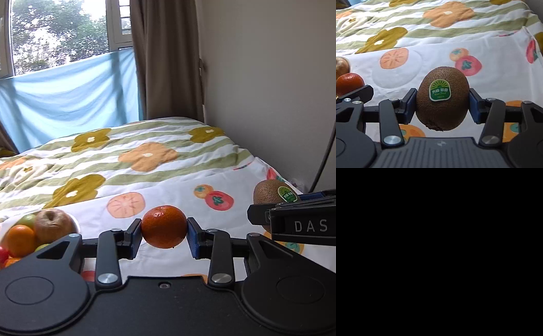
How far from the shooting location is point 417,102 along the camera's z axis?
5.10 inches

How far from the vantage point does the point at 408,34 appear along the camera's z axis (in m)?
0.779

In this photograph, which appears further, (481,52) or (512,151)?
(481,52)

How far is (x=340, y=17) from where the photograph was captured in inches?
42.72

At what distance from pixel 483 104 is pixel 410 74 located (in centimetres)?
29.4

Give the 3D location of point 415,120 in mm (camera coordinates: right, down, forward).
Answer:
(-43, 69, 305)

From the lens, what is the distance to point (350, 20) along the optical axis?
1.041 metres

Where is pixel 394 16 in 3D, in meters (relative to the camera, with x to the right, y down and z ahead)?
(-0.280, -0.409, 0.955)

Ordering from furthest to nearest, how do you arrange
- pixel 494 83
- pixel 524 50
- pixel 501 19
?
pixel 501 19, pixel 524 50, pixel 494 83

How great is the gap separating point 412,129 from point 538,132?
259 mm

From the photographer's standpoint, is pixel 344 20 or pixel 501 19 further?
pixel 344 20

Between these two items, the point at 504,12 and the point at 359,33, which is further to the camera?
the point at 359,33

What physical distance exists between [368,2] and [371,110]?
140.6cm

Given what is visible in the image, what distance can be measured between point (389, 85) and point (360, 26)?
83.1 cm

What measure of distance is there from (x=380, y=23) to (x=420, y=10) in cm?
27.2

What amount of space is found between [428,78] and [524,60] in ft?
0.957

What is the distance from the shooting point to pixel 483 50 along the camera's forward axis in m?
0.391

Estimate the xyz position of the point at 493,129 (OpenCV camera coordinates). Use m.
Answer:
(0.024, 0.021, 0.069)

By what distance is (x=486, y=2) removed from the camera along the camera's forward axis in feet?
2.936

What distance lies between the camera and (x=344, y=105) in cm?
8.5

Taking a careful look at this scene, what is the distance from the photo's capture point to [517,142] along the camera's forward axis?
0.057 m

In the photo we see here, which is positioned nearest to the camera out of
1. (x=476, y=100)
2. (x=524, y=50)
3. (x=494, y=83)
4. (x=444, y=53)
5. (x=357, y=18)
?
(x=476, y=100)

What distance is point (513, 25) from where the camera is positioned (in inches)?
27.32
